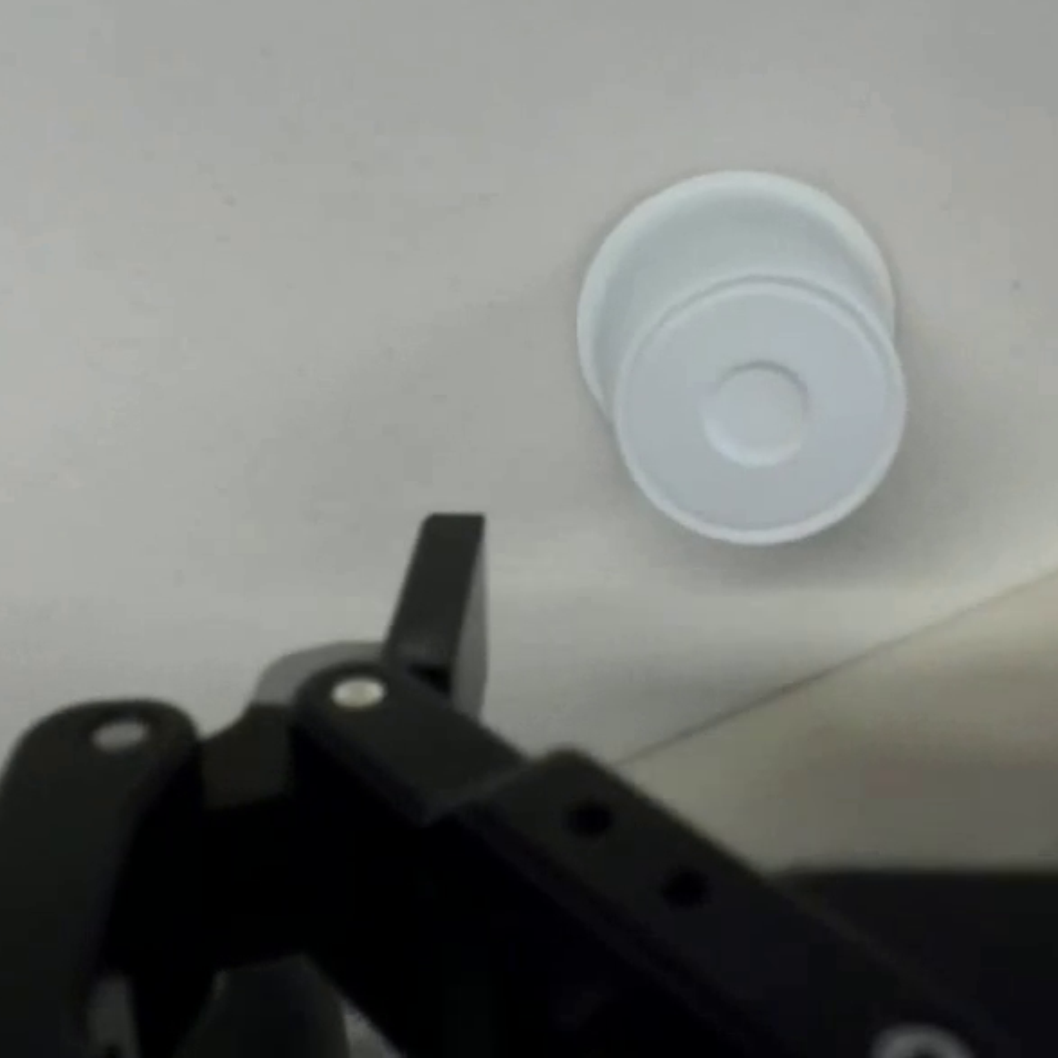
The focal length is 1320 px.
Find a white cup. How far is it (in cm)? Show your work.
Pixel: (732, 303)
Edge pixels: (718, 174), (762, 543)
Size in the image = √((762 − 718)² + (543 − 174)²) = 372 px
True size ≈ 5.7 cm
Depth = focal length × true size / size in the image = 1320 × 5.7 / 372 = 20.2 cm
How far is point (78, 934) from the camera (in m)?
0.09
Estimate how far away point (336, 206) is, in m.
0.20
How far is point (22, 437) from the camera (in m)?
0.22
